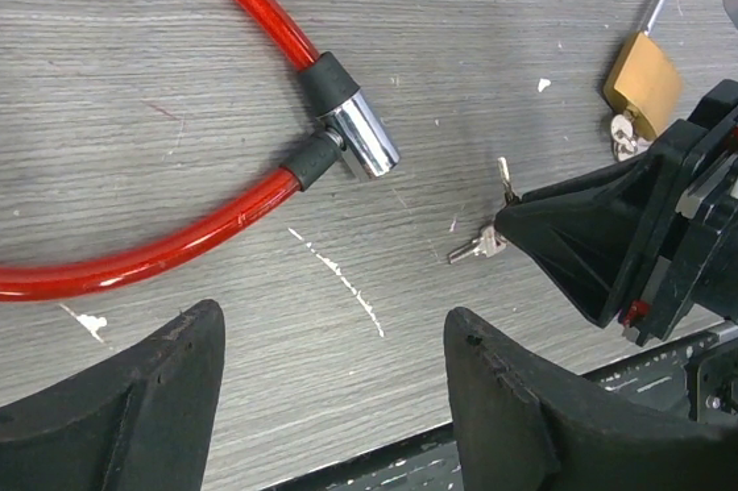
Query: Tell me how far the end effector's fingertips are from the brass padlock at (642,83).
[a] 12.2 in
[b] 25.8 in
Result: [a]
